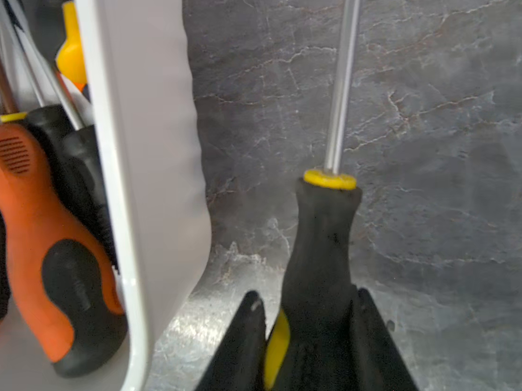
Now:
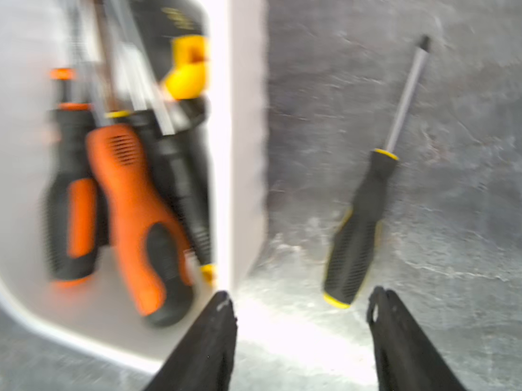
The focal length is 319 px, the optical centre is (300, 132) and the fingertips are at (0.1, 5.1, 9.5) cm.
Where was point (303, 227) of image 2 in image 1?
[261, 231]
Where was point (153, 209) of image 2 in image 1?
[58, 224]
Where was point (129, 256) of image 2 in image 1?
[27, 287]
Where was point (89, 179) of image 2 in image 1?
out of view
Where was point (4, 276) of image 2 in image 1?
out of view
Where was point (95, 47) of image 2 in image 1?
out of view
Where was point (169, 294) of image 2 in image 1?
[81, 329]
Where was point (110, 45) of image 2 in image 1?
out of view
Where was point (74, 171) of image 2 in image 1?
out of view
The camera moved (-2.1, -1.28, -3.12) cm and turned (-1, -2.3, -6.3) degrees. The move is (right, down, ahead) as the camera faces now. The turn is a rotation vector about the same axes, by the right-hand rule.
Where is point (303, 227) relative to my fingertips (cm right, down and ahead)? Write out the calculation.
Same point in image 1: (261, 231)
Lens distortion: small
Without the rotation = (261, 231) rotated by (1, 2.3, 6.3) degrees = (264, 220)
Parallax in x = 264 - 303 = -39 px
Pixels from centre = 264 - 300 = -36 px
Depth = (focal length × move right - pixels from centre × move ahead) / parallax = (319 × (-2.1) - (-36) × (-3.12)) / (-39) = (-669.9 - 112.32) / (-39) = -782.22 / (-39) = 20.1 cm
Right of the camera ≈ 0.2 cm
Down from the camera ≈ 5.6 cm
From the fingertips = (right, down, depth) - fingertips = (0.2, 5.6, 20.1) - (0.1, 5.1, 9.5) = (0.1, 0.5, 10.6) cm
Between the fingers? no
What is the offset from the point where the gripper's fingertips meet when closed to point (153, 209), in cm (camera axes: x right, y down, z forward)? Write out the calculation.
Same point in image 1: (58, 224)
Lens distortion: small
Without the rotation = (58, 224) rotated by (1, 2.3, 6.3) degrees = (71, 190)
Parallax in x = 71 - 153 = -82 px
Pixels from centre = 71 - 300 = -229 px
Depth = (focal length × move right - pixels from centre × move ahead) / parallax = (319 × (-2.1) - (-229) × (-3.12)) / (-82) = (-669.9 - 714.48) / (-82) = -1384.38 / (-82) = 16.9 cm
Right of the camera ≈ -7.7 cm
Down from the camera ≈ 3.8 cm
From the fingertips = (right, down, depth) - fingertips = (-7.7, 3.8, 16.9) - (0.1, 5.1, 9.5) = (-7.8, -1.3, 7.4) cm
Between the fingers? no
